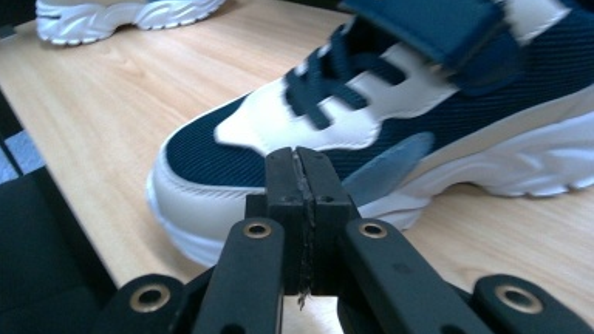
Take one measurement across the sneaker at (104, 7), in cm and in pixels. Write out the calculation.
Actual size: about 18.7 cm
Opposite edges: (37, 7), (217, 7)
Size in the image = 217 - 37 = 180 px
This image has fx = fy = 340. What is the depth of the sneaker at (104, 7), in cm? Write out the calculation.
Distance from the camera = focal length * actual size / size in the image = 340 * 18.7 / 180 = 35.3 cm
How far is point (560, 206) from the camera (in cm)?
14.5
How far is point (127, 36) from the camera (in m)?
0.364
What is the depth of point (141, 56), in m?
0.322
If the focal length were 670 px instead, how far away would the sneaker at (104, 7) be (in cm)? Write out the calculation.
Distance from the camera = focal length * actual size / size in the image = 670 * 18.7 / 180 = 69.6 cm
